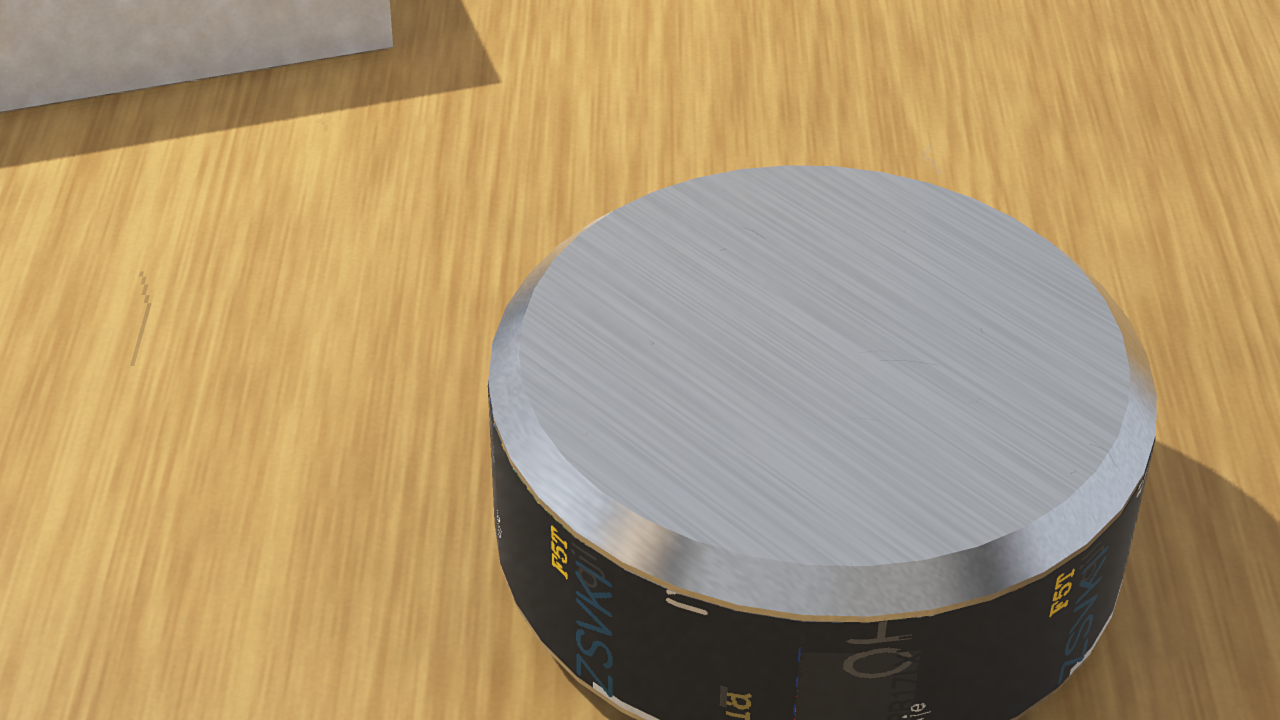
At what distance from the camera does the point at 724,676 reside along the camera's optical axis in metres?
0.25

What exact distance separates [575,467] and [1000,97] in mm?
152

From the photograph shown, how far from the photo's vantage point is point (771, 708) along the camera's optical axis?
0.25m

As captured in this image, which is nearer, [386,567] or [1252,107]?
[386,567]

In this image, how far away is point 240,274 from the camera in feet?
1.10

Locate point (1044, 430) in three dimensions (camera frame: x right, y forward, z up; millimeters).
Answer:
(49, 260, -9)

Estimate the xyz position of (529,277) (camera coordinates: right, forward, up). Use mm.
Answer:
(-15, 286, 11)

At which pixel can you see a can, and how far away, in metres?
(816, 452), 0.257 metres

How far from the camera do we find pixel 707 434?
259 millimetres

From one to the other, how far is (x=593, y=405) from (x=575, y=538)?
0.02 meters

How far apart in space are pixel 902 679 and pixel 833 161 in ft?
0.43

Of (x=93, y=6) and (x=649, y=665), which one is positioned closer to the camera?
(x=649, y=665)

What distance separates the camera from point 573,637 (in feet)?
0.87

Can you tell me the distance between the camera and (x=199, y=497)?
30.0 cm

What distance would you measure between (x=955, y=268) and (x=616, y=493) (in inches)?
2.42

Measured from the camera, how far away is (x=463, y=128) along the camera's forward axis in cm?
36.7

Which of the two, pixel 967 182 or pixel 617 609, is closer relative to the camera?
pixel 617 609

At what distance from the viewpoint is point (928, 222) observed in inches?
11.46
